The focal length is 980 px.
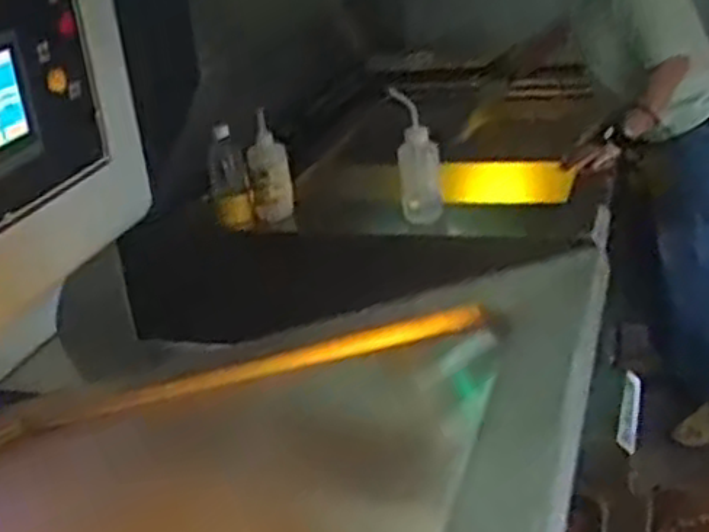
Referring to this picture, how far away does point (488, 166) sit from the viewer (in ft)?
9.346

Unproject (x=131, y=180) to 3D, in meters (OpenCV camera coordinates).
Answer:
(-0.305, -0.116, 1.332)

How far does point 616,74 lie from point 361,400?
1.402 meters

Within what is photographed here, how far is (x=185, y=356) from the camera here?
4.965 ft

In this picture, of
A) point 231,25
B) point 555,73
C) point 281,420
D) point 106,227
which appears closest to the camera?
point 106,227

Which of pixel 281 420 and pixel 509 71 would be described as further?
pixel 509 71

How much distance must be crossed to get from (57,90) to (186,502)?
2.296 feet

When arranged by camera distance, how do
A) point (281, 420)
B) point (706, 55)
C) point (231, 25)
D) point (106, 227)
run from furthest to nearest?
1. point (706, 55)
2. point (231, 25)
3. point (281, 420)
4. point (106, 227)

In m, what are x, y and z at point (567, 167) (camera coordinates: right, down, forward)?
(0.562, -0.259, 2.599)

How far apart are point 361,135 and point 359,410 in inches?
30.24

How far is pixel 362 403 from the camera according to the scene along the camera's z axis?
1.367m

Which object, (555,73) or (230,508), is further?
(555,73)

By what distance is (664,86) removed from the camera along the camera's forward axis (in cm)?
236.2

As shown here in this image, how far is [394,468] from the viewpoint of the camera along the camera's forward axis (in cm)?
135.6

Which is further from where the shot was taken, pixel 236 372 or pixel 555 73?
pixel 555 73

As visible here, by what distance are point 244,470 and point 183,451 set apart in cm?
10.8

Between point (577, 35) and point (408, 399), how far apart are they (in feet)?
4.950

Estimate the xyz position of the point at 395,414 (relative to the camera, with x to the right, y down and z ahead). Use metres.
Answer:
(0.056, 0.203, 1.333)

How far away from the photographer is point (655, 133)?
2434mm

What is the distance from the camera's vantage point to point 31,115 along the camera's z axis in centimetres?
110.7

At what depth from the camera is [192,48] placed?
1878 millimetres

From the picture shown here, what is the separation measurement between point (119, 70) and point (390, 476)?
65.9 centimetres

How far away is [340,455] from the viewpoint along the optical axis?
140.7cm
